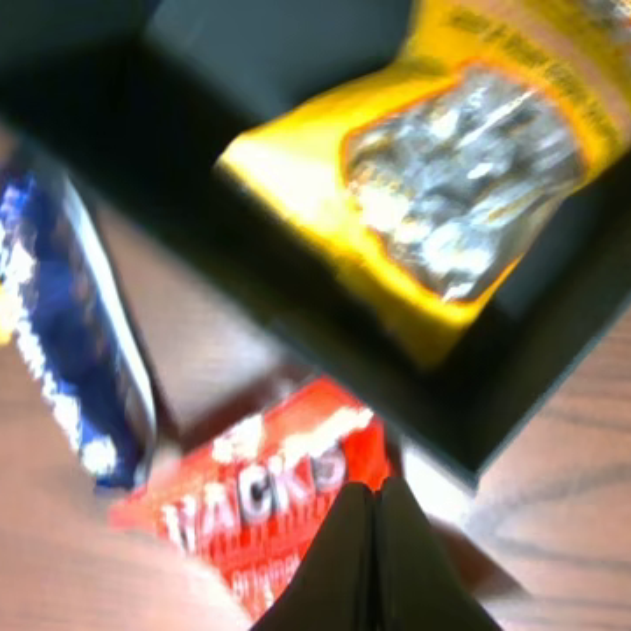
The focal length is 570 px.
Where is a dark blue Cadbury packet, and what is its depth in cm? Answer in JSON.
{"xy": [74, 339], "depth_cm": 23.9}
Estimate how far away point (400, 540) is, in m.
0.072
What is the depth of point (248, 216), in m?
0.233
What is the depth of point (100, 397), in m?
0.241
